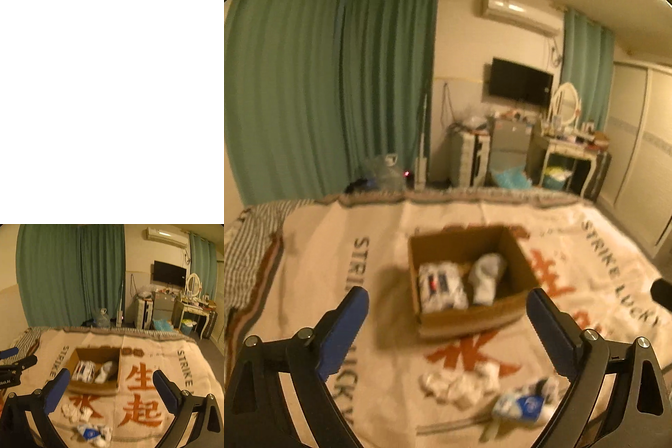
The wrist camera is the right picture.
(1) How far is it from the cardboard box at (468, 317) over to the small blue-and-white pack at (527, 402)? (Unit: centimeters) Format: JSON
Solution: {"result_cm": 17.6}
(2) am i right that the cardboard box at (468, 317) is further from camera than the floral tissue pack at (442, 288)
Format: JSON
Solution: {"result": false}
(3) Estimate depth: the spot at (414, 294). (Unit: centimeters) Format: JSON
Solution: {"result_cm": 32.0}
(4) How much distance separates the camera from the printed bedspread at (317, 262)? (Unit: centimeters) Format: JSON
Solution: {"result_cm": 42.8}
